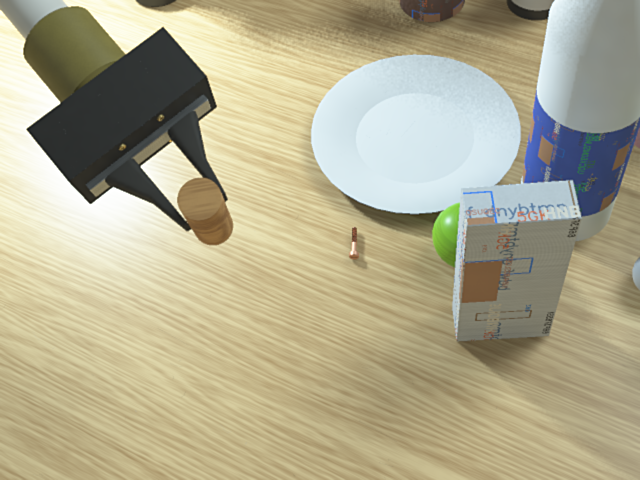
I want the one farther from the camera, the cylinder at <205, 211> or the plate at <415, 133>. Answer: I'd go with the plate.
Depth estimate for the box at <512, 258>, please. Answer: It's about 650 millimetres away.
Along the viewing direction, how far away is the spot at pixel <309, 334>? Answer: About 779 millimetres from the camera.
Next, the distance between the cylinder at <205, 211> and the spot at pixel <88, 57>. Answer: 145 millimetres or so.
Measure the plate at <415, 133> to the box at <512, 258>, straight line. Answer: Roughly 278 millimetres.
